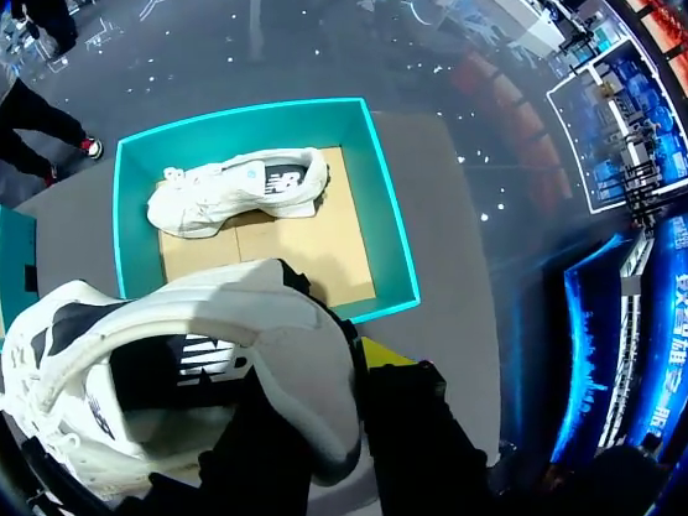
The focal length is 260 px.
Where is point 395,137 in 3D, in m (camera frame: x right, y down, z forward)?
(0.109, -0.253, 0.509)

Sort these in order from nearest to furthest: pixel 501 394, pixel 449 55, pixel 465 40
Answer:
1. pixel 501 394
2. pixel 449 55
3. pixel 465 40

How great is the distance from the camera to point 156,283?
1.090 feet

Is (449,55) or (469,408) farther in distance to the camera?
(449,55)

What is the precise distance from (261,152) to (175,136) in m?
0.14

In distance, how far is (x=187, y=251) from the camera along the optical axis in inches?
14.95

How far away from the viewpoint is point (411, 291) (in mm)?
327

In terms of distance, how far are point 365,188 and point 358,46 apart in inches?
18.09

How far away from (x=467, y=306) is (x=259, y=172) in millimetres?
470

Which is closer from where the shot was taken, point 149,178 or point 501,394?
point 149,178

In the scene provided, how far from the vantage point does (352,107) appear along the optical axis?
345mm

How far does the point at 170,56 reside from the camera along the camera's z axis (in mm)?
392

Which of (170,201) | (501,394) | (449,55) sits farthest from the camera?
(449,55)

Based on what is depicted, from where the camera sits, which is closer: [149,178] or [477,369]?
[149,178]

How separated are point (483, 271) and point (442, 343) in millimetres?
186

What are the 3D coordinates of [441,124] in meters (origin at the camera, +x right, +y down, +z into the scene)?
(0.238, -0.322, 0.548)

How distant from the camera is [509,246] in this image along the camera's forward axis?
56.7 cm

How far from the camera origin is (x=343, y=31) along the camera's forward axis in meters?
0.52

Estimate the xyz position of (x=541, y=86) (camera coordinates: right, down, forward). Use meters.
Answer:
(0.962, -0.813, 0.786)

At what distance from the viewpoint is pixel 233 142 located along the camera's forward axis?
352 mm

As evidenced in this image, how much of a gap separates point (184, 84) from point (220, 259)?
0.41 metres

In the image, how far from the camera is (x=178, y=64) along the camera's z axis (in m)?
0.40

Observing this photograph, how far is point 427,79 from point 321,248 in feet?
1.78
